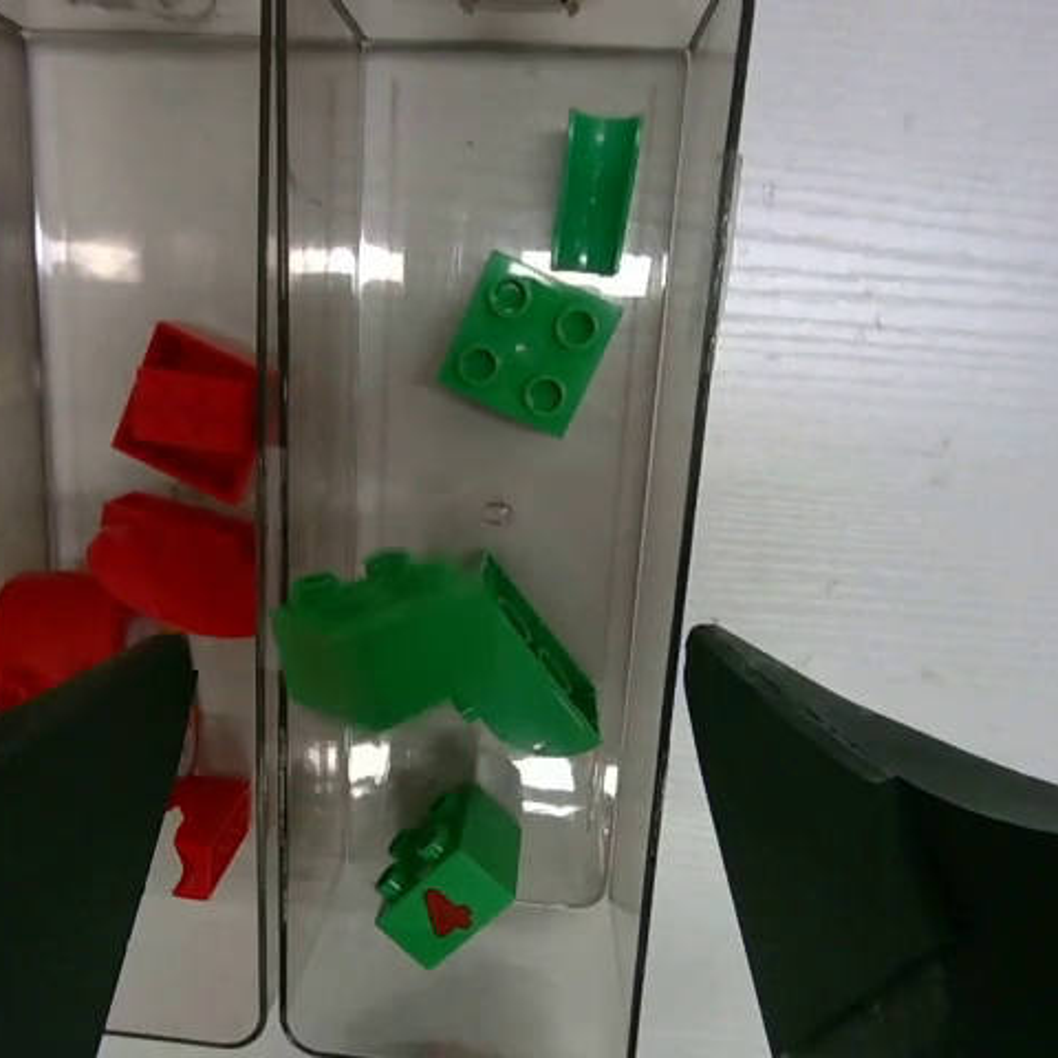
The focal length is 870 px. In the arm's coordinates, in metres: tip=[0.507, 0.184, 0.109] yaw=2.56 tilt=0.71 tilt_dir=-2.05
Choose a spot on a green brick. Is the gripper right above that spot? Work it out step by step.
Green brick: pixel (534, 336)
Where the gripper would land: (449, 618)
Offset right in the image ~ 0.016 m
Offset up in the image ~ 0.055 m
Image right, in the arm's axes = (cos(yaw), sin(yaw)) = (cos(2.56), sin(2.56)) = (-0.836, 0.549)
Image up, in the arm's axes = (-sin(yaw), cos(yaw)) = (-0.549, -0.836)
Move = offset right * image right + offset up * image up = 0.016 * (-0.836, 0.549) + 0.055 * (-0.549, -0.836) = (-0.044, -0.037) m
Goal = tip + move = (0.507, 0.184) + (-0.044, -0.037) = (0.463, 0.147) m
Length of the move = sqrt((-0.044)**2 + (-0.037)**2) = 0.057 m
Lined up (within 0.02 m)? 0.057 >= 0.02, so no
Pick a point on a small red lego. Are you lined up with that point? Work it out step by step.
Small red lego: pixel (214, 805)
Where the gripper would land: (449, 618)
Offset right in the image ~ -0.069 m
Offset up in the image ~ -0.064 m
Image right, in the arm's axes = (cos(yaw), sin(yaw)) = (cos(2.56), sin(2.56)) = (-0.836, 0.549)
Image up, in the arm's axes = (-sin(yaw), cos(yaw)) = (-0.549, -0.836)
Move = offset right * image right + offset up * image up = -0.069 * (-0.836, 0.549) + (-0.064) * (-0.549, -0.836) = (0.093, 0.016) m
Goal = tip + move = (0.507, 0.184) + (0.093, 0.016) = (0.600, 0.200) m
Length of the move = sqrt(0.093**2 + 0.016**2) = 0.094 m
Lined up (within 0.02 m)? 0.094 >= 0.02, so no
